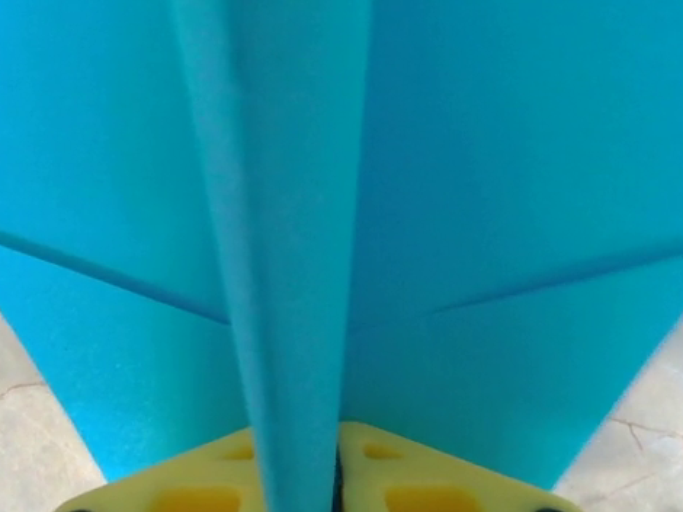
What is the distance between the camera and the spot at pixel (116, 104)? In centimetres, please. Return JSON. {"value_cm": 7.5}
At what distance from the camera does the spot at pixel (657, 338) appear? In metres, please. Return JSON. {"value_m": 0.088}
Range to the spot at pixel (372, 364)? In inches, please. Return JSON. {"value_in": 3.4}
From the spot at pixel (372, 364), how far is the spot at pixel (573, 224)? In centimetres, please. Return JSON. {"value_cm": 3.5}
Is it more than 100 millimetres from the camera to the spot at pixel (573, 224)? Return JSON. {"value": false}
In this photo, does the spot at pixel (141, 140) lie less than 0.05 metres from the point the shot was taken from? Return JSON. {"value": false}
